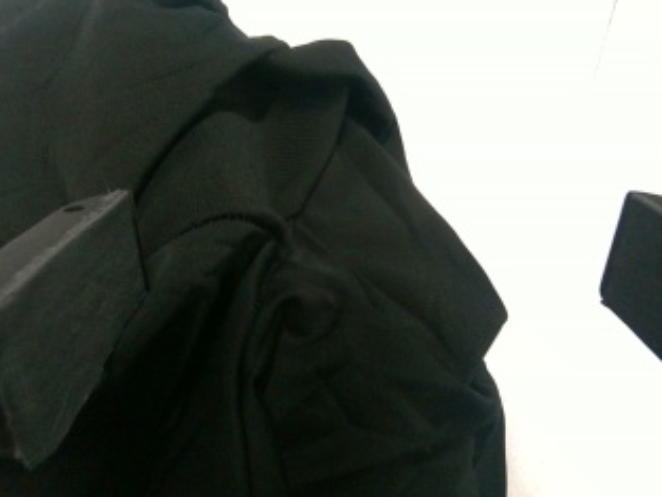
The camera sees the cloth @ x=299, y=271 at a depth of 11.9 cm.
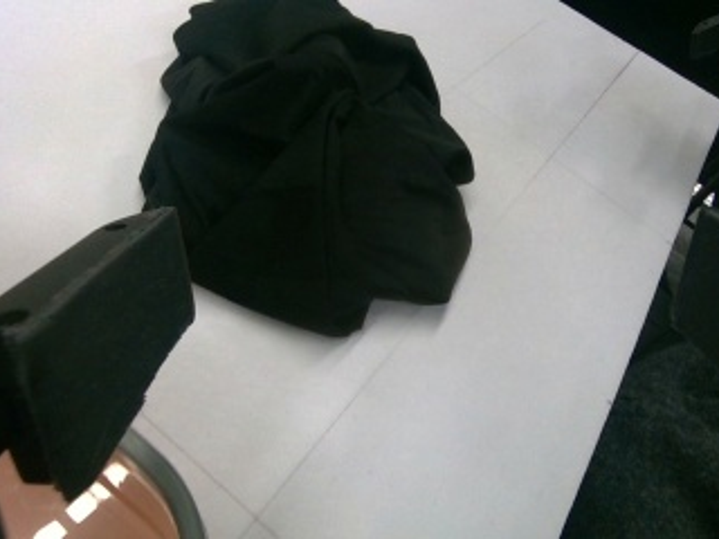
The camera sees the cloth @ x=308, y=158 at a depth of 22.1 cm.
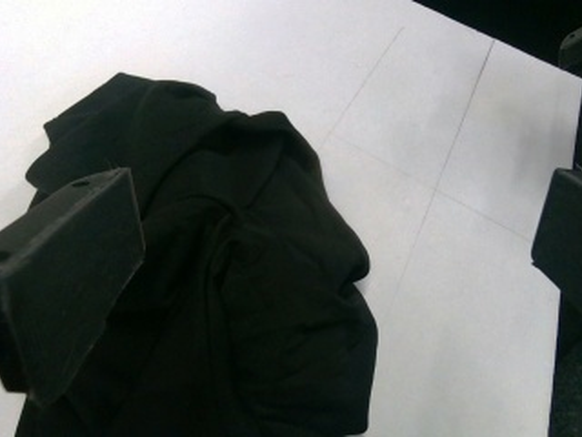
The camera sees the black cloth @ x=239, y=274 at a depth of 18.2 cm.
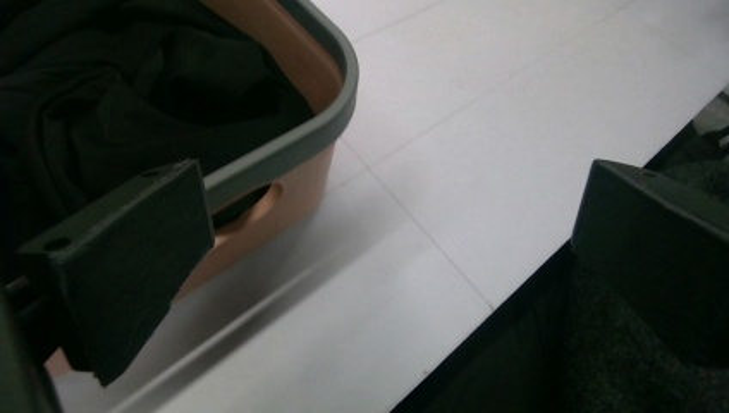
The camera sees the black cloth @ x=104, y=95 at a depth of 17.4 cm.
